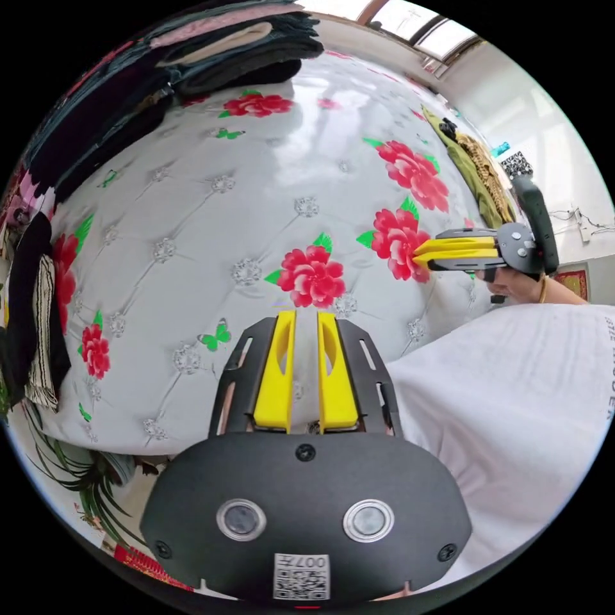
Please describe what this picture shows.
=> A fisheye view shows two black grippers with yellow fingers over a white surface patterned with red flowers, with clothing laid around its edges.
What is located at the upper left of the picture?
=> It is a stack of folded, mostly dark clothing or fabric.
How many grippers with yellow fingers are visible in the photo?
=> Two grippers.
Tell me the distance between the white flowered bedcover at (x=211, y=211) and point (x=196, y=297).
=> 9.5 centimeters
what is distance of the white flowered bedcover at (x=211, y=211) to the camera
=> 16.0 centimeters
